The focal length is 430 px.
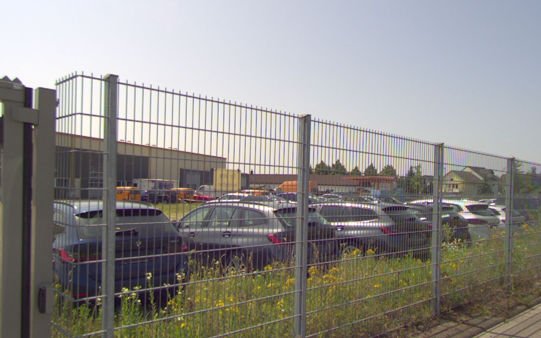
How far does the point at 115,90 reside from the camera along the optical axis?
244 cm

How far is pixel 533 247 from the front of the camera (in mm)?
8590

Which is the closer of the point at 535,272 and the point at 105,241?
the point at 105,241

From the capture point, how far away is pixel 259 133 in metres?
3.24

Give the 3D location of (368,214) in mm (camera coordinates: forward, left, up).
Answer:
(4124, -939, -419)

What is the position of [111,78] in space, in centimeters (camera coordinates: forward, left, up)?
(235, 88, 48)

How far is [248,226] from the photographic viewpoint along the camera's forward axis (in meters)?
3.10

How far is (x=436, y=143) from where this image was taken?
524cm

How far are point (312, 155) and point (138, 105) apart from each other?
1.62 metres

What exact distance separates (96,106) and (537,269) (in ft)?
27.0

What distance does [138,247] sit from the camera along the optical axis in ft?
15.8

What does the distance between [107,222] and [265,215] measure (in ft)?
4.06

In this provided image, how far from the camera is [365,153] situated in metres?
4.23

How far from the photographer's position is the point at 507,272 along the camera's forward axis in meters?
6.83

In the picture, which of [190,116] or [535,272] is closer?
[190,116]

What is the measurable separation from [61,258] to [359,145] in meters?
3.39

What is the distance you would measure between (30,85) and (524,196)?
298 inches

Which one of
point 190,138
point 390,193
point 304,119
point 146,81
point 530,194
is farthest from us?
point 530,194

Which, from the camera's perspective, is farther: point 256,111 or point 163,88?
point 256,111

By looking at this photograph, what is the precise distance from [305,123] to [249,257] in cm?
349

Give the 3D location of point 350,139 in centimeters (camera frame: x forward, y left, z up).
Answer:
(400, -73, 26)

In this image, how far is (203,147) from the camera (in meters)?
2.85

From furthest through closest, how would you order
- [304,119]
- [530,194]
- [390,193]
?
[530,194], [390,193], [304,119]
